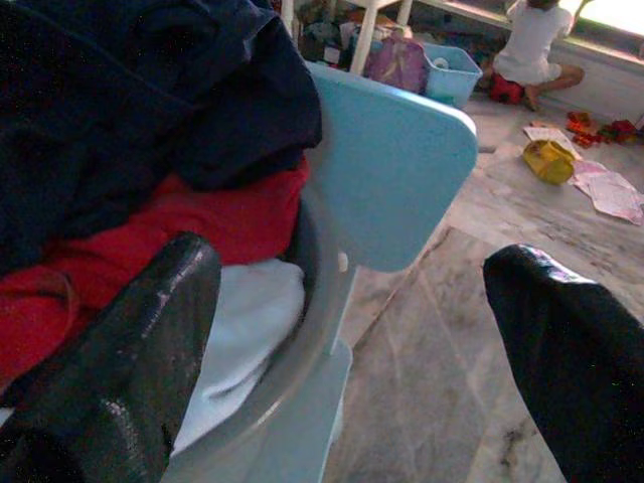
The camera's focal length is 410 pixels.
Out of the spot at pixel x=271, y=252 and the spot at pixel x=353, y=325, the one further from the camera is the spot at pixel x=353, y=325.
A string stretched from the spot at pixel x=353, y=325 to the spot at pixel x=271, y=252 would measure sixty-nine centimetres.
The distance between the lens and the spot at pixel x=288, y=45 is thirty-one centimetres.
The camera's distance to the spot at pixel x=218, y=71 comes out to twenty-eight centimetres.
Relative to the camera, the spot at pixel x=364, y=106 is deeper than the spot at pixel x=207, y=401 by eighteen centimetres.
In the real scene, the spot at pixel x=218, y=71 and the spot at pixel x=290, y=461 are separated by forty-one centimetres, point to point.
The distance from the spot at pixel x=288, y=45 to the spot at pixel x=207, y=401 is twenty-six centimetres.
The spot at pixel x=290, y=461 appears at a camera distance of forty-six centimetres.
